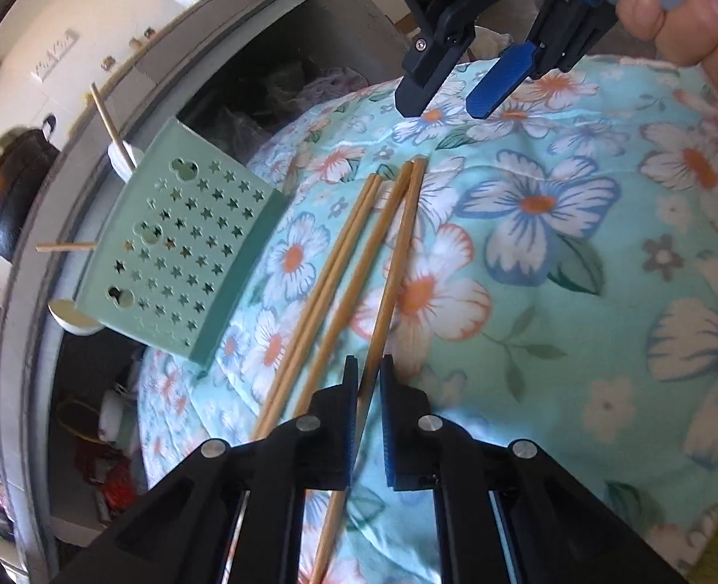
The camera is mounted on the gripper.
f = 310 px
the point at (530,392) to the point at (412,102) dist (cm)	12.6
farthest of the point at (333,289) and the point at (203,83)	point at (203,83)
the point at (530,392) range from camera (cm)	8.3
